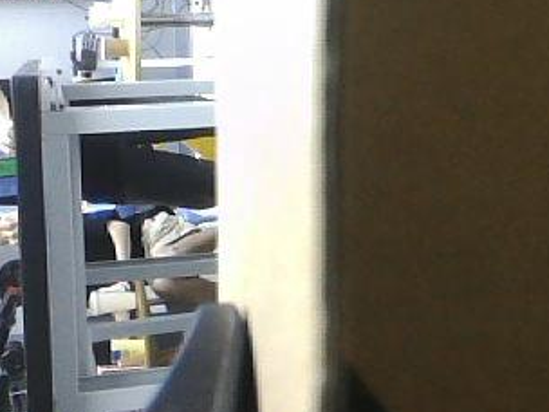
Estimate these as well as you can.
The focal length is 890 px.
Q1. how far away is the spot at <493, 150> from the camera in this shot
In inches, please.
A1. 3.1 in

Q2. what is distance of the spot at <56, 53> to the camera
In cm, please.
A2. 558.0 cm

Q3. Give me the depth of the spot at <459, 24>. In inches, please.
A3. 2.9 in

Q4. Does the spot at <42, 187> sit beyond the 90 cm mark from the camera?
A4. Yes

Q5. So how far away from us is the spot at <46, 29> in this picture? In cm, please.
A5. 551.8 cm

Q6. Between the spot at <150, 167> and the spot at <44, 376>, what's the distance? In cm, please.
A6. 129.8 cm

